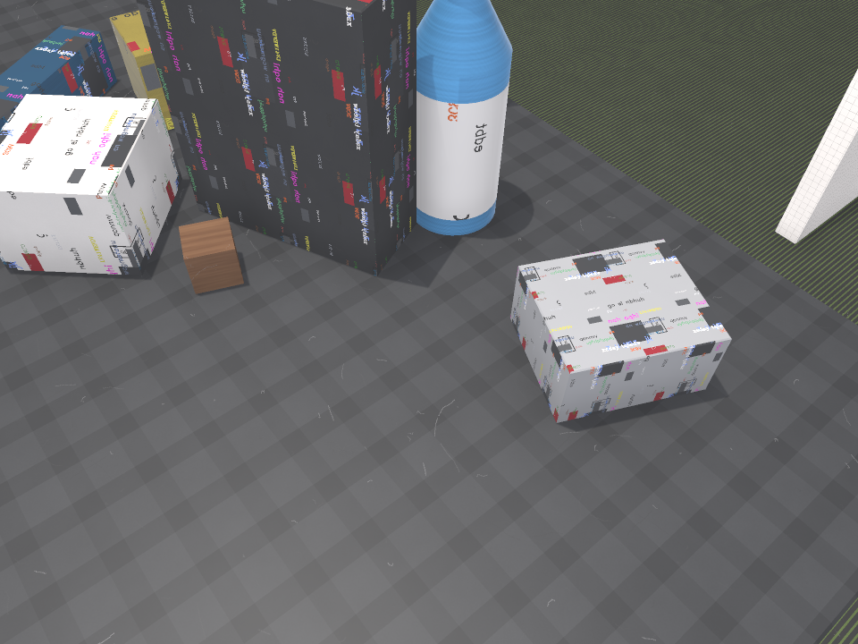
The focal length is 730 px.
[request] Out of pixel (152, 88) and the box @ (615, 329), which is closer in?
Options: pixel (152, 88) | the box @ (615, 329)
[reply] the box @ (615, 329)
[request] Give an estimate of the distance between the box @ (615, 329) and the cube @ (210, 255).
Options: 0.262 metres | 0.158 metres | 0.058 metres | 0.096 metres
[reply] 0.262 metres
[request] How far back from the lens is the cube @ (210, 255)?
Options: 0.218 metres | 0.100 metres | 1.045 metres | 0.477 metres
[reply] 0.477 metres
[request] Estimate the camera's range to pixel (362, 106).
Options: 0.207 metres | 0.407 metres
[reply] 0.407 metres
[request] what is distance of pixel (417, 107) to the camera
Options: 0.279 metres | 0.471 metres
[reply] 0.471 metres
